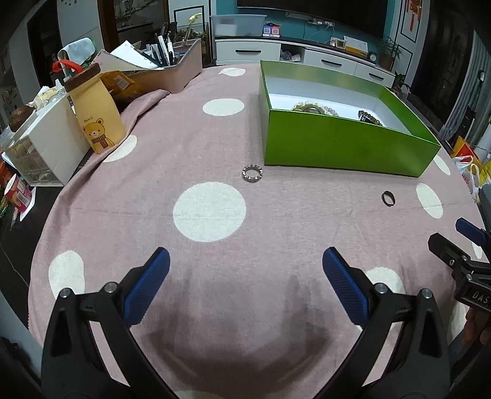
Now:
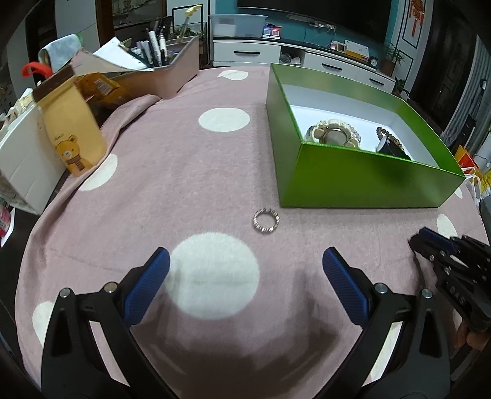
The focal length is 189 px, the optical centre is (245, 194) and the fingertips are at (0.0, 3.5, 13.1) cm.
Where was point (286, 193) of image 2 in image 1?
[266, 151]
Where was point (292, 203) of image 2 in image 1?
[274, 162]
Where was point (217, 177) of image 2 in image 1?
[216, 146]
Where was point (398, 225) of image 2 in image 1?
[371, 184]
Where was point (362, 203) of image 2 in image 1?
[333, 163]
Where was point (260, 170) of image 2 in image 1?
[250, 141]
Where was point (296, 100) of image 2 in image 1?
[282, 89]
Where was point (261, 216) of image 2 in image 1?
[248, 171]
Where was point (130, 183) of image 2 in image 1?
[148, 153]
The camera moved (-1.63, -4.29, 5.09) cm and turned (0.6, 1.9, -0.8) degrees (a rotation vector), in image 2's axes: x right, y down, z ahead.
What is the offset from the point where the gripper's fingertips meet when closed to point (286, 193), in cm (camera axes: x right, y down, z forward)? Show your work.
Match in image 1: (266, 151)
Lens distortion: small
Corrected for the turn = (266, 151) rotated by (-0.6, -1.9, 0.8) degrees = (260, 153)
Parallax in y = 153 - 193 = -40 px
Pixels from centre = 153 - 194 = -41 px
Depth = (focal length * move down - pixels from centre * move ahead) / parallax = (189 * (-4.29) - (-41) * 5.09) / (-40) = (-810.81 - (-208.69)) / (-40) = -602.12 / (-40) = 15.1 cm
Right of the camera = (x - centre x) * depth / focal length = (286 - 245) * 15.1 / 189 = 3.3 cm
Down from the camera = (y - centre y) * depth / focal length = (193 - 194) * 15.1 / 189 = -0.1 cm
Offset = (right, down, depth) - fingertips = (3.3, -0.1, 15.1) - (0.0, 3.5, 13.1) = (3.3, -3.6, 2.0) cm
Would the fingertips close on that exact spot? no
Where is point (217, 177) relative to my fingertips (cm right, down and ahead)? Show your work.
Match in image 1: (216, 146)
Lens distortion: small
Corrected for the turn = (216, 146) rotated by (-0.6, -1.9, 0.8) degrees = (210, 147)
Parallax in y = 147 - 177 = -30 px
Pixels from centre = 147 - 194 = -47 px
Depth = (focal length * move down - pixels from centre * move ahead) / parallax = (189 * (-4.29) - (-47) * 5.09) / (-30) = (-810.81 - (-239.23)) / (-30) = -571.58 / (-30) = 19.1 cm
Right of the camera = (x - centre x) * depth / focal length = (217 - 245) * 19.1 / 189 = -2.8 cm
Down from the camera = (y - centre y) * depth / focal length = (177 - 194) * 19.1 / 189 = -1.7 cm
Offset = (right, down, depth) - fingertips = (-2.8, -1.7, 19.1) - (0.0, 3.5, 13.1) = (-2.8, -5.2, 6.0) cm
Would the fingertips close on that exact spot? no
